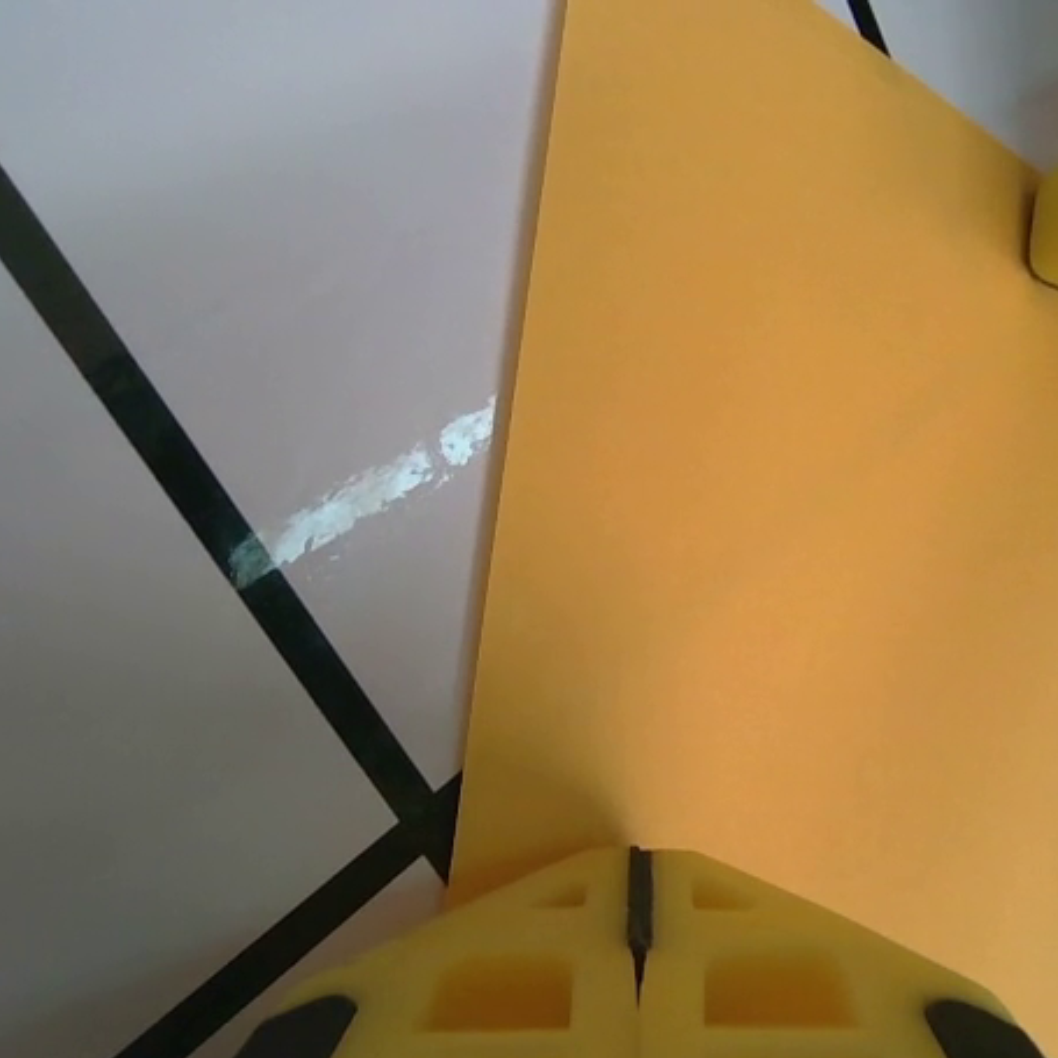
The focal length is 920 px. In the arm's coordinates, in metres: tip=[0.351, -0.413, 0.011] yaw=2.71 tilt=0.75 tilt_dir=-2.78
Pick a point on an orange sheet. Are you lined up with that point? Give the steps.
Orange sheet: pixel (794, 591)
Spot straight below the gripper: (623, 890)
Gap right in the image ~ 0.023 m
Gap up in the image ~ 0.031 m
Image right, in the arm's axes = (cos(yaw), sin(yaw)) = (cos(2.71), sin(2.71)) = (-0.908, 0.418)
Image up, in the arm's axes = (-sin(yaw), cos(yaw)) = (-0.418, -0.908)
Move = gap right * image right + gap up * image up = 0.023 * (-0.908, 0.418) + 0.031 * (-0.418, -0.908) = (-0.034, -0.019) m
New position = tip + move = (0.351, -0.413) + (-0.034, -0.019) = (0.317, -0.432) m
Length of the move = sqrt((-0.034)**2 + (-0.019)**2) = 0.039 m
Lined up (within 0.02 m)? 0.039 >= 0.02, so no
